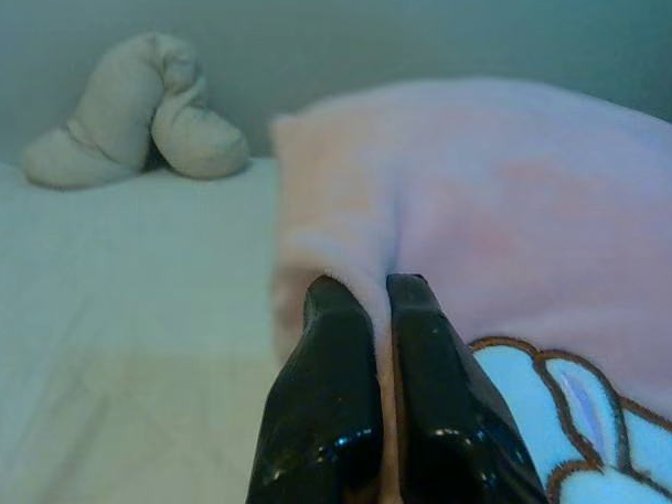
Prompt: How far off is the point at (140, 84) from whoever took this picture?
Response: 36.8 inches.

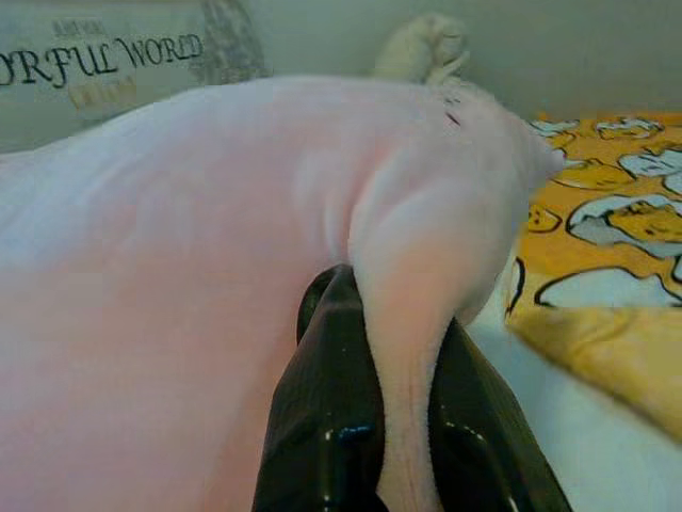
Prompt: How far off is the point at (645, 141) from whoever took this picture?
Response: 35.3 inches.

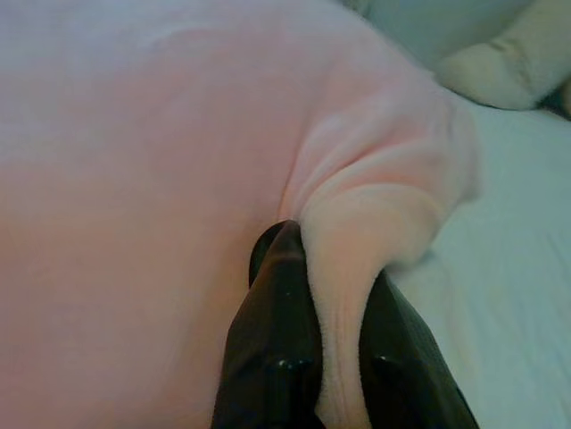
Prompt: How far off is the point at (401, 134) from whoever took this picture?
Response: 4.8 inches.

